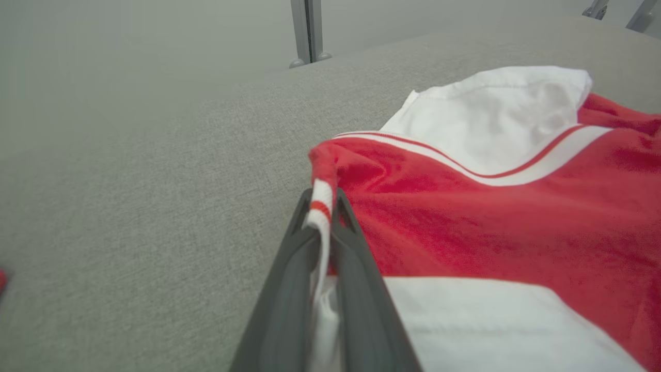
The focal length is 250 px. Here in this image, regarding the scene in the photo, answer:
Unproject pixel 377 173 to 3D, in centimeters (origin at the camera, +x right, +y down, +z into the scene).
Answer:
(2.8, -0.3, 14.7)

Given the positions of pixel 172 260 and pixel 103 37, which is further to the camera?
pixel 103 37

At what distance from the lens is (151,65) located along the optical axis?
45.9 cm

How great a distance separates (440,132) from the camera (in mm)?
179

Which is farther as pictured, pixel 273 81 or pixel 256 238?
pixel 273 81

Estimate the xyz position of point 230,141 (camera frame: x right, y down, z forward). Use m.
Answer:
(-0.081, -0.031, 0.205)

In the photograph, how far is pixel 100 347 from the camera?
0.370 ft

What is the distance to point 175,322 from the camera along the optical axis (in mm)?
118

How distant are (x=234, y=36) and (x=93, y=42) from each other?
233 millimetres

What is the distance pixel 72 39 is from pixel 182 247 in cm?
49.3

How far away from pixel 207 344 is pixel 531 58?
392 millimetres

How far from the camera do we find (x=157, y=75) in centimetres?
47.5

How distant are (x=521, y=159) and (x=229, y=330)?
190 mm

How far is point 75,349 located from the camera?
112 millimetres

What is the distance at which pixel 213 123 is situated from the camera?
22.7cm

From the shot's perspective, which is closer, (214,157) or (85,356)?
(85,356)

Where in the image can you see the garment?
(490, 206)

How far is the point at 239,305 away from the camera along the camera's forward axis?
0.122m
